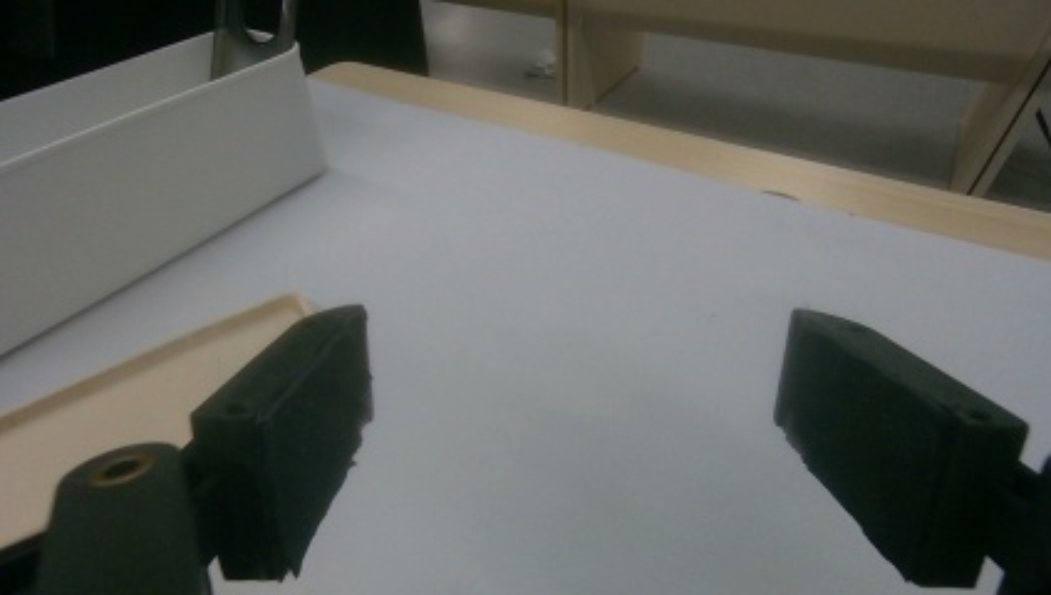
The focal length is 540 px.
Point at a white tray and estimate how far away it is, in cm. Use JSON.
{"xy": [152, 152], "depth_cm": 31.5}
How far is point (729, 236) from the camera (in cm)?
34.0
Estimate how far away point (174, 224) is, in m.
0.34
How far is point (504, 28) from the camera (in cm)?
271.9
